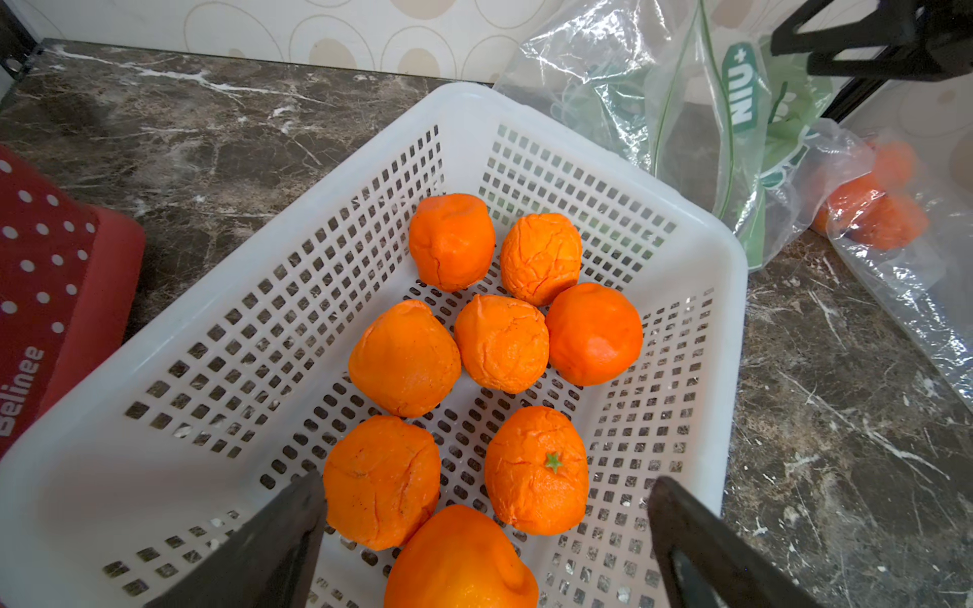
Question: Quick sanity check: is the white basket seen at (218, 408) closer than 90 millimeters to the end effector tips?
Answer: Nope

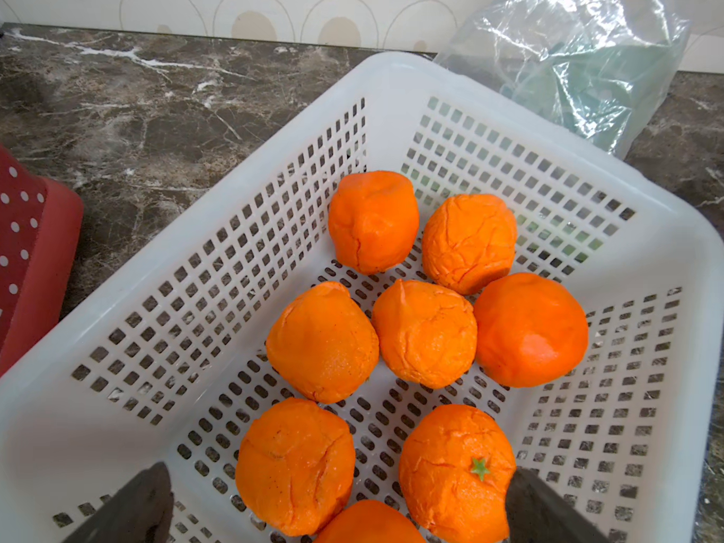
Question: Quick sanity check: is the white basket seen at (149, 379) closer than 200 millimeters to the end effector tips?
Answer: Yep

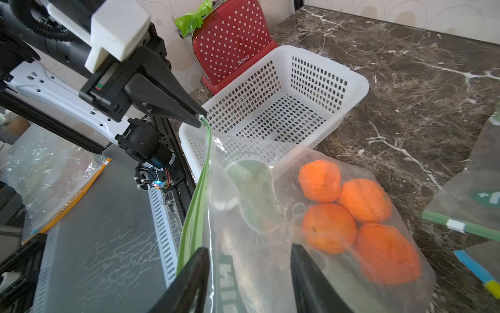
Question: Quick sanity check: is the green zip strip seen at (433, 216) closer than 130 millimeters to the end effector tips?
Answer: Nope

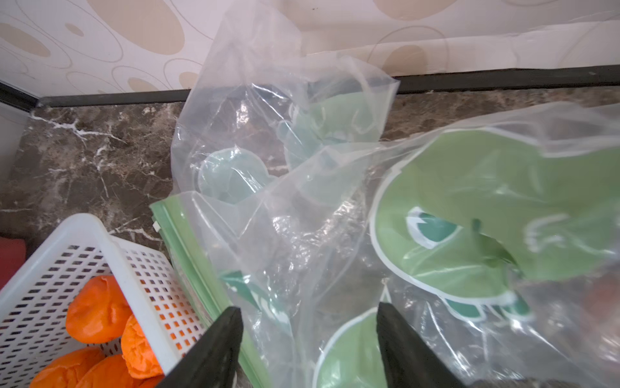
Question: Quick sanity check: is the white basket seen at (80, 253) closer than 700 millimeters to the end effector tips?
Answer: Yep

